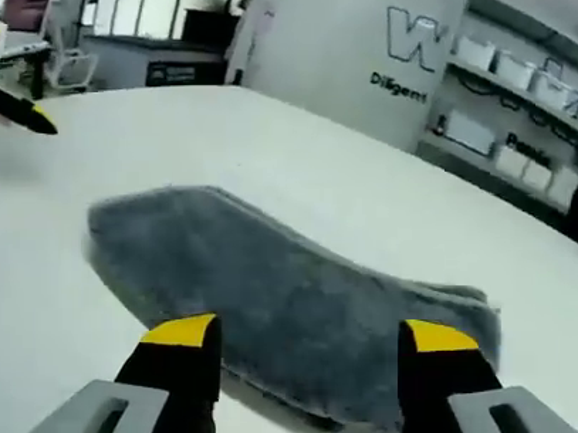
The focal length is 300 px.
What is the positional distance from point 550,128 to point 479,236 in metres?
2.309

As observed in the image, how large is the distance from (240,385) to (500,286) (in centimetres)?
38.1

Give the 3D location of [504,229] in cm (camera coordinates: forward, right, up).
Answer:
(55.5, 48.5, -4.2)

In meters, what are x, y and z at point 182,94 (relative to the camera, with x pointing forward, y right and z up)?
(0.772, -0.309, 0.342)

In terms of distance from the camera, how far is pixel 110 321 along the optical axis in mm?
185

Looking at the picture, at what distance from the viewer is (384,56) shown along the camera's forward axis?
7.189ft

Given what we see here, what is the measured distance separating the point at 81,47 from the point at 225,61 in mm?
1566

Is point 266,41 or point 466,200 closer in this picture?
point 466,200

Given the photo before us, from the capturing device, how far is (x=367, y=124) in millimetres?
2454

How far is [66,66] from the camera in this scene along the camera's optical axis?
1619 mm

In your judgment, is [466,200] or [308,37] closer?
[466,200]

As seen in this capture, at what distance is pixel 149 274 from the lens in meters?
0.208

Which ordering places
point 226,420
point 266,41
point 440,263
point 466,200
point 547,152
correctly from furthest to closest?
point 266,41 > point 547,152 > point 466,200 > point 440,263 > point 226,420

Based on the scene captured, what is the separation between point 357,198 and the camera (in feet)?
1.578

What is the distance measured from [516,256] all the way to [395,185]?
291 mm

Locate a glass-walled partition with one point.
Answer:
[165,3]

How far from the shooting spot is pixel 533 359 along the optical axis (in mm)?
232

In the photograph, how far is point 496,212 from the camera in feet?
2.085
